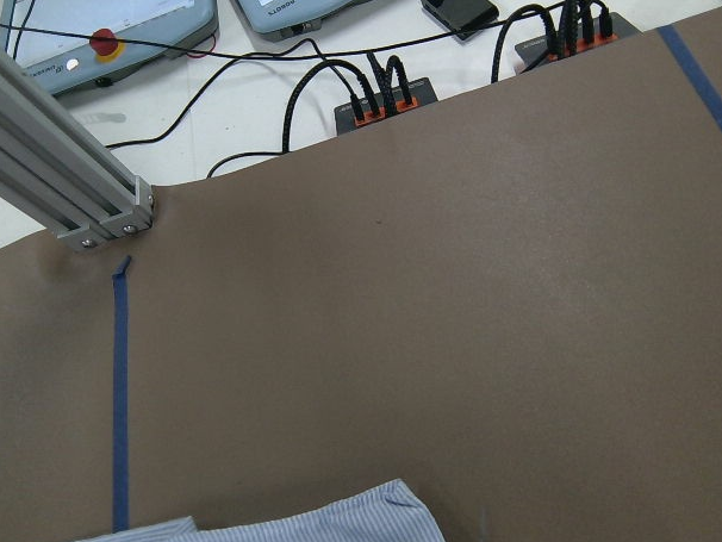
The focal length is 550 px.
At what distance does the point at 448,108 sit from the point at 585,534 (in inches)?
10.50

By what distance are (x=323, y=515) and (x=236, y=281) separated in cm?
15.4

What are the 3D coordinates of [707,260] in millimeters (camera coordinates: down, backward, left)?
(-6, -294, -185)

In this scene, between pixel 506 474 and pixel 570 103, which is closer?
pixel 506 474

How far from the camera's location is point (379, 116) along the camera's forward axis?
1.586ft

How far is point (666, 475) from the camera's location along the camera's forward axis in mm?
258

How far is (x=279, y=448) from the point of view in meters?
0.308

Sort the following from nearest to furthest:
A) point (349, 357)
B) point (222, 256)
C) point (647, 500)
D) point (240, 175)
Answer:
point (647, 500) → point (349, 357) → point (222, 256) → point (240, 175)

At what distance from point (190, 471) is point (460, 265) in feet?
0.644

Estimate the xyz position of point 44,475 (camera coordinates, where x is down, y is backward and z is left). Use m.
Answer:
(0.125, -0.336, 0.193)

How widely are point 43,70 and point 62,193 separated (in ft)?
1.281

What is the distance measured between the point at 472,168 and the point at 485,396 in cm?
14.6

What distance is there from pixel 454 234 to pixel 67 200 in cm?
24.8

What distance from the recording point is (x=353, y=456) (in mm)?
296

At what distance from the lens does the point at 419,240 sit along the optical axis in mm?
341

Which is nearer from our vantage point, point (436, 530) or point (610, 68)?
point (436, 530)

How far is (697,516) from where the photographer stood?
0.248 m

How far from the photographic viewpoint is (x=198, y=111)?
1.941 feet

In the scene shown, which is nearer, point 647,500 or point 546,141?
point 647,500

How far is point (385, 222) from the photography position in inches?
13.86

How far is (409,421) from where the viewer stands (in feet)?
0.973

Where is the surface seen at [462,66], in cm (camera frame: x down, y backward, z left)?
(-19.6, -52.6, -9.8)

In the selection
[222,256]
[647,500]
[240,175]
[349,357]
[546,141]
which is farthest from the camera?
[240,175]
